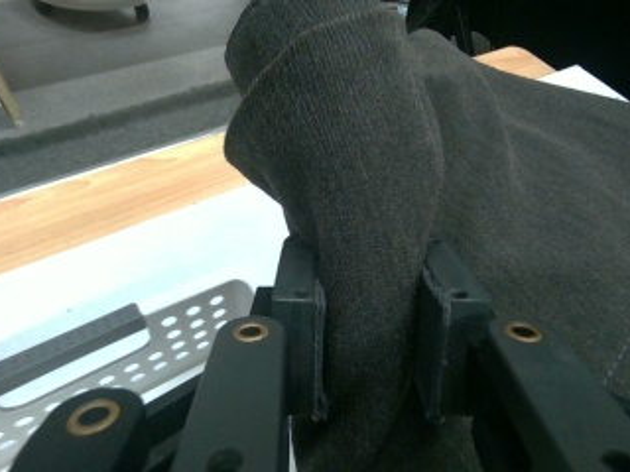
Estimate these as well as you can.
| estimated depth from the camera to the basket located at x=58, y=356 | 0.221 meters |
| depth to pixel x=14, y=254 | 0.364 meters |
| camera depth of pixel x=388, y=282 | 0.088 meters |
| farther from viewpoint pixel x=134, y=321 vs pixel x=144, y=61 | Pixel x=144, y=61 |
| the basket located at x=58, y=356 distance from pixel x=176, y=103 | 1.345 meters |
